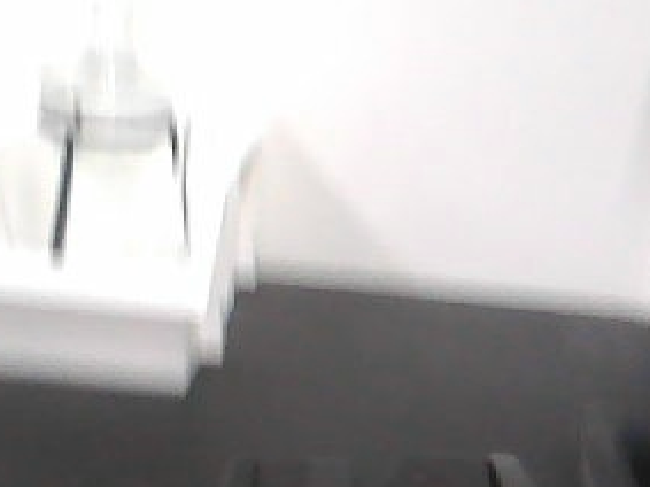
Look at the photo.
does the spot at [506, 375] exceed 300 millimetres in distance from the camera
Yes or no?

yes

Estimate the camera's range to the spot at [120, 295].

61.6 centimetres

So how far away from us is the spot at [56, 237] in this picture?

67.1 centimetres

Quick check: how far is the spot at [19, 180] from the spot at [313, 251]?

24.2 centimetres

